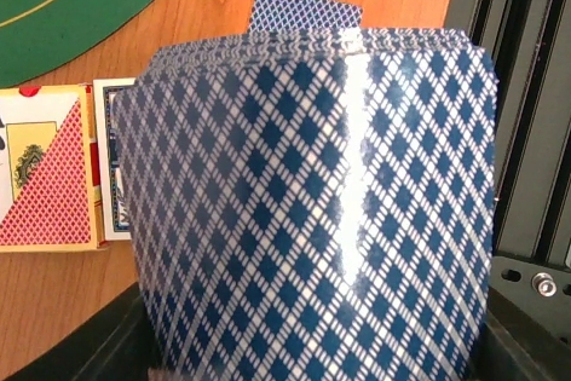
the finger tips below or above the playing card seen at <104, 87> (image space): Below.
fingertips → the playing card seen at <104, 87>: 8.0 inches.
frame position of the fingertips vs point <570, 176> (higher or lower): Lower.
